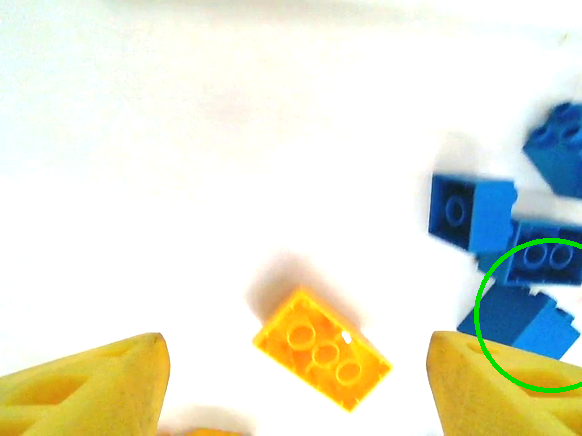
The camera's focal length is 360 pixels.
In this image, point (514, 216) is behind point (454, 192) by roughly 2.6 cm.
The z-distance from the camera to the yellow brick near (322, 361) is 16.4 cm.
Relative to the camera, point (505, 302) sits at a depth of 18.6 cm.
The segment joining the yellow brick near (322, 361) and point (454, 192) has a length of 9.9 cm.
